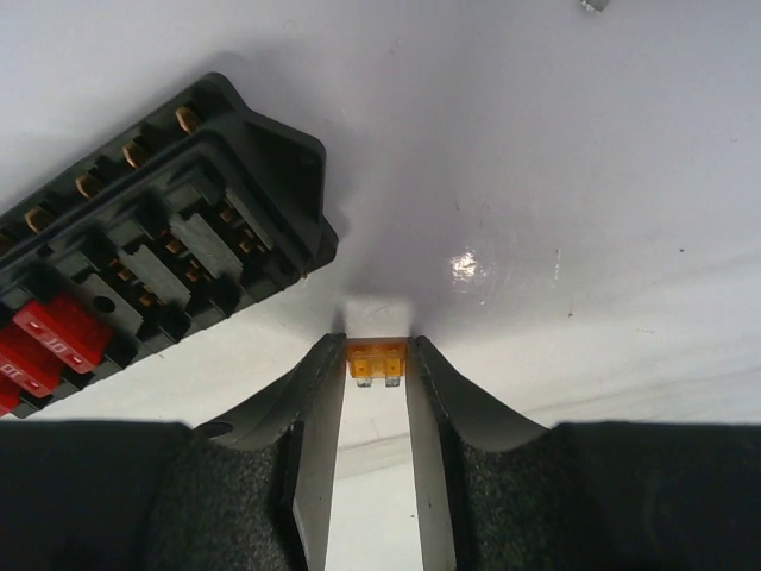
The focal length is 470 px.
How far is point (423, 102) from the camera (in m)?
0.11
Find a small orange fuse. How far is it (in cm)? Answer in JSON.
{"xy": [378, 357], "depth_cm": 14.8}
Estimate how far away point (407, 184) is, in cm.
12.0
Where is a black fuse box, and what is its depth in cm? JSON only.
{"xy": [192, 219], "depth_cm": 9.5}
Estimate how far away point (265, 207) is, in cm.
10.1
